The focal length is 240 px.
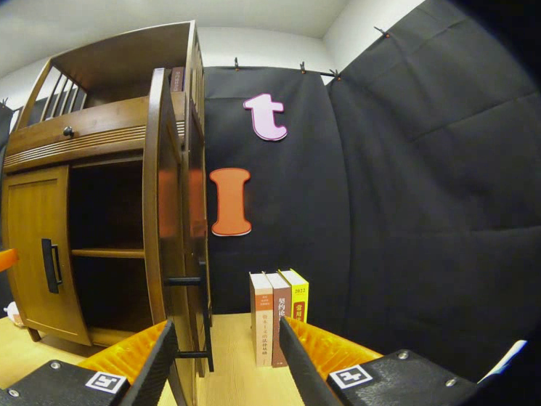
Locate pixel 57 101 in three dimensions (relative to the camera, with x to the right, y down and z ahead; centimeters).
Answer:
(-79.3, -48.5, 53.0)

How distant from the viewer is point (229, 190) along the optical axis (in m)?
0.965

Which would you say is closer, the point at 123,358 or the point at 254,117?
the point at 123,358

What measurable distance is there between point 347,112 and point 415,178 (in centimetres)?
55.0

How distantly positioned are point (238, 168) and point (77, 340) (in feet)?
3.072

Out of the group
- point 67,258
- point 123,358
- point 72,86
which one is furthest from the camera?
point 72,86

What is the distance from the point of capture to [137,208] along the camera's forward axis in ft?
2.420

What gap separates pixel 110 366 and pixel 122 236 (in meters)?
0.814

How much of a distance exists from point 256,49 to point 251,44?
7.8 cm

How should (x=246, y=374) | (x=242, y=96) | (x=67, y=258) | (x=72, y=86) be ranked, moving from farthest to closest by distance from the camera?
(x=242, y=96)
(x=72, y=86)
(x=246, y=374)
(x=67, y=258)

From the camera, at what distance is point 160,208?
15.5 centimetres

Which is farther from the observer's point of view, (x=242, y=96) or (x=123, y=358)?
(x=242, y=96)

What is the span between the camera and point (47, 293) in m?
0.329

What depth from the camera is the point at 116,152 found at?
392mm

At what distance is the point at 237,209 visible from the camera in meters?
0.965

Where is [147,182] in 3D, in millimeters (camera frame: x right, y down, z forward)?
(-85, -17, 144)

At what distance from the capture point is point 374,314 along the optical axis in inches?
32.84

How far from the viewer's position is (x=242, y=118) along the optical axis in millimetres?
1024

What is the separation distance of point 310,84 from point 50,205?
4.316 feet

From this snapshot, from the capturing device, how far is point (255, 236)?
3.193 feet

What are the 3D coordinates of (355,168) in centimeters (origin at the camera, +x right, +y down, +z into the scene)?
(41.1, -18.7, 105.0)

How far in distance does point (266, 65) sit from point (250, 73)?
12.81 inches

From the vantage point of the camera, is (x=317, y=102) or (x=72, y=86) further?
(x=317, y=102)
